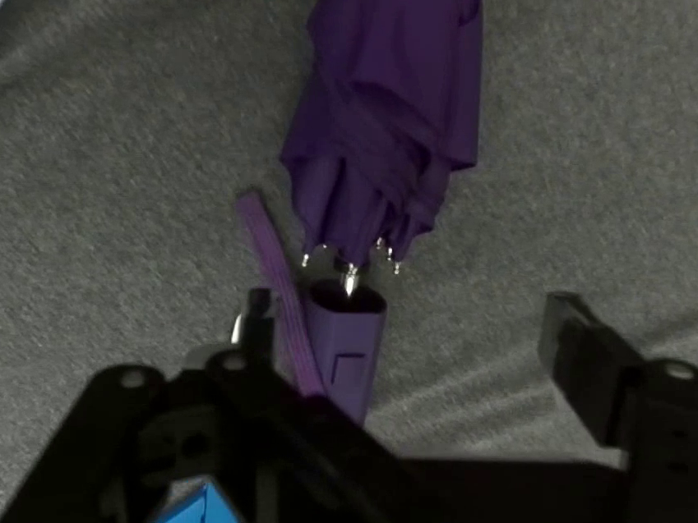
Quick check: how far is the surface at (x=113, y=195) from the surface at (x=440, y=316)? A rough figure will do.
~17 cm
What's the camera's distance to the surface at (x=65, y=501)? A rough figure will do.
The camera is 8 cm from the surface at (x=65, y=501).
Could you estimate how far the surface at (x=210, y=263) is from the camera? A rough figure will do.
The depth is 28 cm.
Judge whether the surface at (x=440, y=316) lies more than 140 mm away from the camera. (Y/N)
Y
